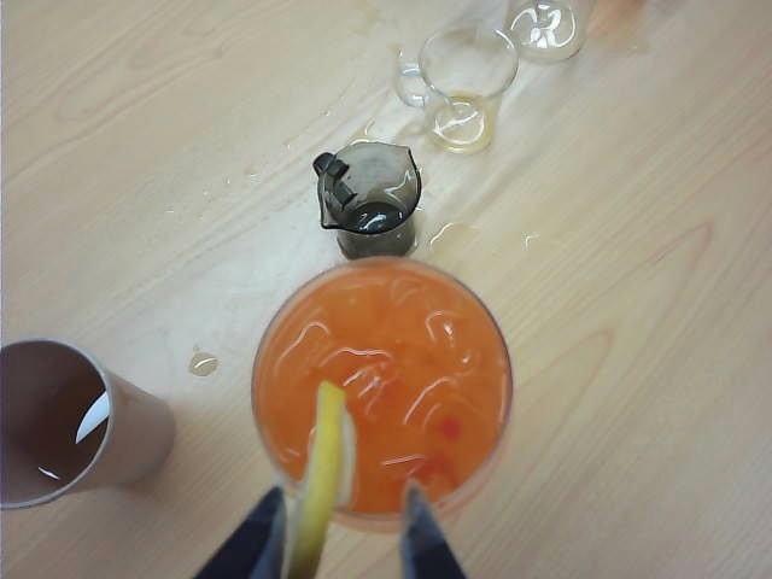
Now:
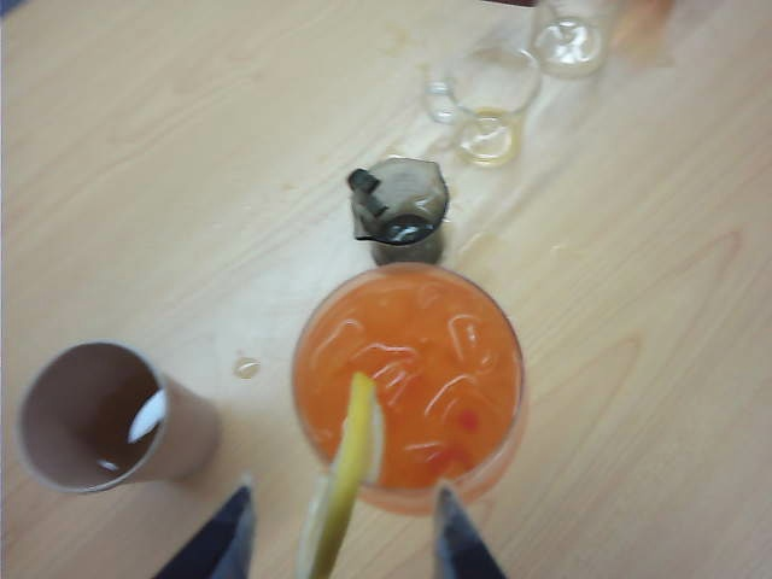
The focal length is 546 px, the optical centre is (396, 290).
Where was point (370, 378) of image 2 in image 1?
[340, 386]
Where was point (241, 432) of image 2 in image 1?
[199, 432]
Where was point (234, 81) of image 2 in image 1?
[191, 56]
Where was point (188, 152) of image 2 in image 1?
[140, 131]
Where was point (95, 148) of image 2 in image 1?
[38, 126]
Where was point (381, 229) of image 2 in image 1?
[349, 217]
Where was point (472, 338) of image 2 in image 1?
[451, 336]
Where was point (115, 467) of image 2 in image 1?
[58, 476]
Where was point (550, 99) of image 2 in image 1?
[524, 84]
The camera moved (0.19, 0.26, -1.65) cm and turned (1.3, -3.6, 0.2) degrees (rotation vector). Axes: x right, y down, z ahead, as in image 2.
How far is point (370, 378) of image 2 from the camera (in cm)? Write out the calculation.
Match in image 1: (340, 386)
Lens distortion: small
Without the rotation = (340, 386) rotated by (-1.3, 3.6, -0.2) degrees = (375, 399)
Disparity in y = 399 - 378 = 21 px
Pixels from centre = 399 - 290 = 109 px
Depth = (focal length * move down - pixels from centre * move ahead) / disparity = (546 * 0.26 - 109 * (-1.65)) / 21 = (141.96 - (-179.85)) / 21 = 321.81 / 21 = 15.3 cm
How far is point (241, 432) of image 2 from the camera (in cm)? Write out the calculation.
Match in image 1: (199, 432)
Lens distortion: small
Without the rotation = (199, 432) rotated by (-1.3, 3.6, -0.2) degrees = (236, 443)
Disparity in y = 443 - 432 = 11 px
Pixels from centre = 443 - 290 = 153 px
Depth = (focal length * move down - pixels from centre * move ahead) / disparity = (546 * 0.26 - 153 * (-1.65)) / 11 = (141.96 - (-252.45)) / 11 = 394.41 / 11 = 35.9 cm
